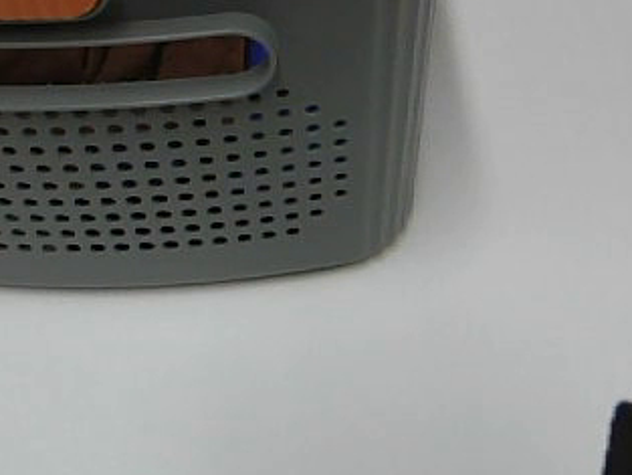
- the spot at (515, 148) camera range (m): 0.492
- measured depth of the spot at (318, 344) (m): 0.425
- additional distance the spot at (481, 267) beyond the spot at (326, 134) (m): 0.074
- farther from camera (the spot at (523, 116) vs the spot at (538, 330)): spot at (523, 116)
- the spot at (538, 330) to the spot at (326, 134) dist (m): 0.130
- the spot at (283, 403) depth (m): 0.408
